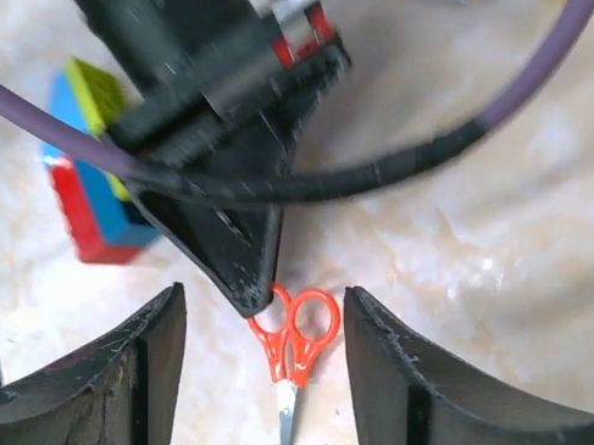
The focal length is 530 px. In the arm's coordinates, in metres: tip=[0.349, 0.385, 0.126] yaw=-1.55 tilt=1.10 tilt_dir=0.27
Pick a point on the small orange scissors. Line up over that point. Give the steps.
Small orange scissors: pixel (292, 339)
Where the gripper would land: (367, 304)
Error right in the picture ≈ -0.036 m
Error up in the picture ≈ -0.016 m
Picture right, in the arm's axes = (cos(yaw), sin(yaw)) = (cos(-1.55), sin(-1.55)) = (0.021, -1.000)
Picture up, in the arm's axes = (-sin(yaw), cos(yaw)) = (1.000, 0.021)
Move = error right × picture right + error up × picture up = -0.036 × (0.021, -1.000) + (-0.016) × (1.000, 0.021) = (-0.017, 0.036) m
Target = tip + move = (0.349, 0.385) + (-0.017, 0.036) = (0.332, 0.421) m
Length of the move = √((-0.017)² + 0.036²) = 0.040 m
Lined up already (within 0.02 m)? 0.040 ≥ 0.02, so no
